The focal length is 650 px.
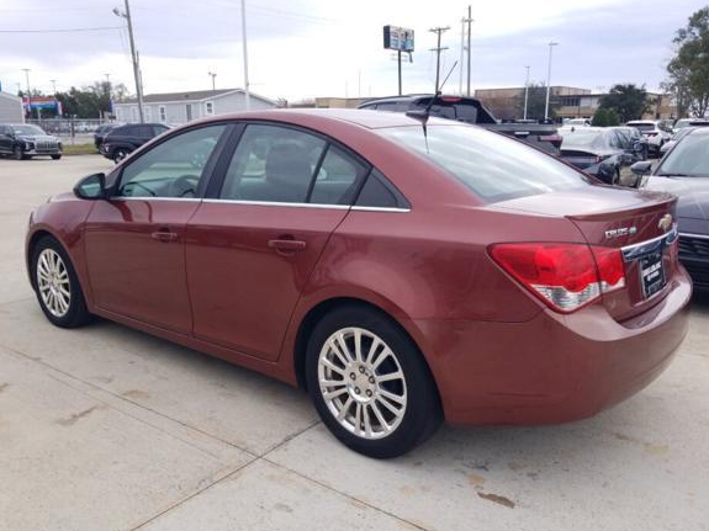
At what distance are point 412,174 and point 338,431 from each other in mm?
1294

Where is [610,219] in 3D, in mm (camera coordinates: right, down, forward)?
(1046, -186, 2650)

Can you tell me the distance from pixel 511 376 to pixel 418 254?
0.62 meters

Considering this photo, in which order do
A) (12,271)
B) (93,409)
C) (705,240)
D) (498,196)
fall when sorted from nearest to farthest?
1. (498,196)
2. (93,409)
3. (705,240)
4. (12,271)

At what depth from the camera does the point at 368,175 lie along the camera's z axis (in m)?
3.03

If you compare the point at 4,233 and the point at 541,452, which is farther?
the point at 4,233

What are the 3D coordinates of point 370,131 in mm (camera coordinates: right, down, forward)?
(80, -669, 3222)

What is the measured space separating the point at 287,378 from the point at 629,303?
1.69m

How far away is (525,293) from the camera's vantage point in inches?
98.2

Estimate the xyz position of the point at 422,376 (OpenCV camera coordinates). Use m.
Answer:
(0.29, 0.48, 2.77)

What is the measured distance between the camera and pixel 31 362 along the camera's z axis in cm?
421

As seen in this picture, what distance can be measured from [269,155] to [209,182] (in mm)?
434

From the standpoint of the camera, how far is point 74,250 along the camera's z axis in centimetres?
451

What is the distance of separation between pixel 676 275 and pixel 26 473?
3.28 meters

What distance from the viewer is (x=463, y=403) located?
2710 millimetres

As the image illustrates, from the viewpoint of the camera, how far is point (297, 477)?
9.52ft

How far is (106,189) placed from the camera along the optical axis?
14.0 feet

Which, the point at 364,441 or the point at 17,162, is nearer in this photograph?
the point at 364,441

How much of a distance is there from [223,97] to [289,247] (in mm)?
63020

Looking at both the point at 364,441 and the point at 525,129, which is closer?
the point at 364,441

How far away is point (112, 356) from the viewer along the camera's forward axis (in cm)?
432

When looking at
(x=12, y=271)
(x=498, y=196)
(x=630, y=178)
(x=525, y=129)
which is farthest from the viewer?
(x=630, y=178)

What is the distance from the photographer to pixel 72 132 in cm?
4734
